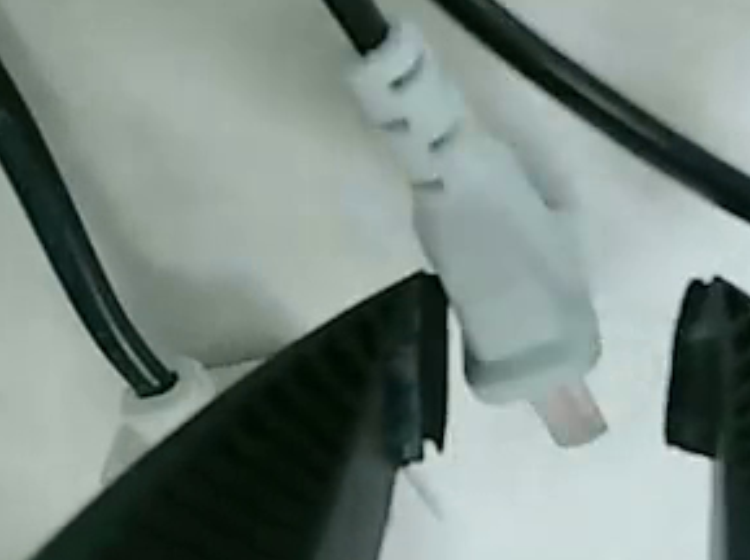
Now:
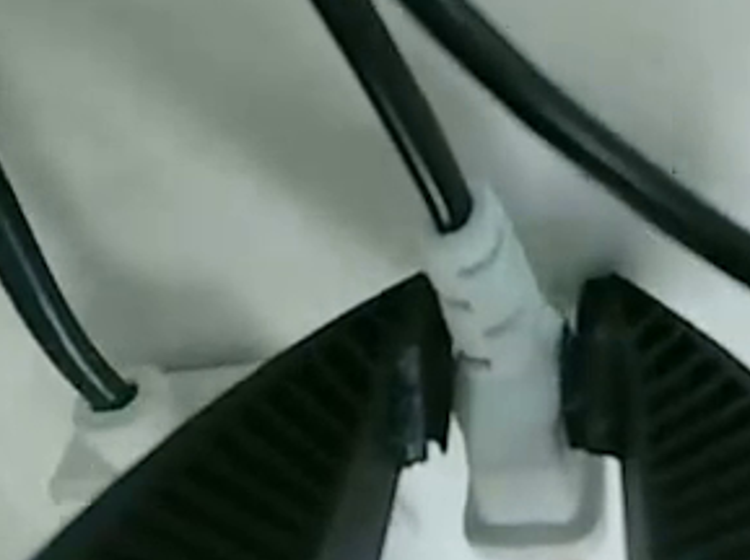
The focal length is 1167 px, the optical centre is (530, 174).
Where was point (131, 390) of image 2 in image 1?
[172, 376]
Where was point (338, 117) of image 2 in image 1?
[355, 105]
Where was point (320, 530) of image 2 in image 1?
on the gripper
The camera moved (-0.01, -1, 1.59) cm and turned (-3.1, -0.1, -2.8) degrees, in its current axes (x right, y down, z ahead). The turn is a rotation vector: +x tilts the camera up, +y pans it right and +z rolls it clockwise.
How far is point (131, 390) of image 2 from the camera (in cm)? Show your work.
Same point in image 1: (172, 376)
Lens distortion: small
Corrected for the turn = (172, 376) rotated by (3.1, 0.1, 2.8) degrees = (169, 294)
Parallax in y = 294 - 390 = -96 px
Pixels from centre = 294 - 174 = 120 px
Depth = (focal length * move down - pixels from centre * move ahead) / parallax = (1167 * (-1) - 120 * 1.59) / (-96) = (-1167 - 190.8) / (-96) = -1357.8 / (-96) = 14.1 cm
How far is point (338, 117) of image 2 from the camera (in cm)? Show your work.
Same point in image 1: (355, 105)
Lens distortion: small
Corrected for the turn = (355, 105) rotated by (3.1, 0.1, 2.8) degrees = (361, 33)
Parallax in y = 33 - 117 = -84 px
Pixels from centre = 33 - 174 = -141 px
Depth = (focal length * move down - pixels from centre * move ahead) / parallax = (1167 * (-1) - (-141) * 1.59) / (-84) = (-1167 - (-224.19)) / (-84) = -942.81 / (-84) = 11.2 cm
